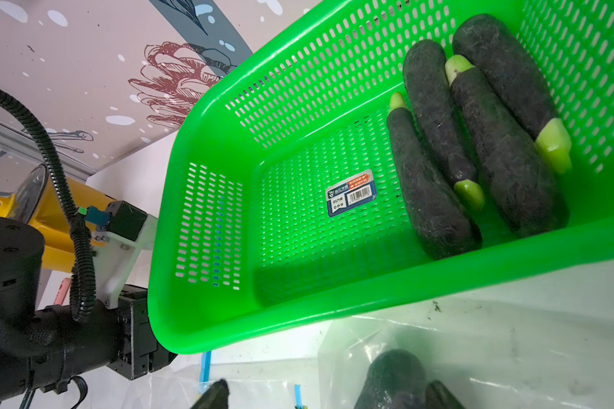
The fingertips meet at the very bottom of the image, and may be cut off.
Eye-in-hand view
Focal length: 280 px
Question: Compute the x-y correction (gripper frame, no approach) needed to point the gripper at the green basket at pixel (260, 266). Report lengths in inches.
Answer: left: 3.1; down: 3.3

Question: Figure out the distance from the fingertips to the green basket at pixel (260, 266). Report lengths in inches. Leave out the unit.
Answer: 9.4

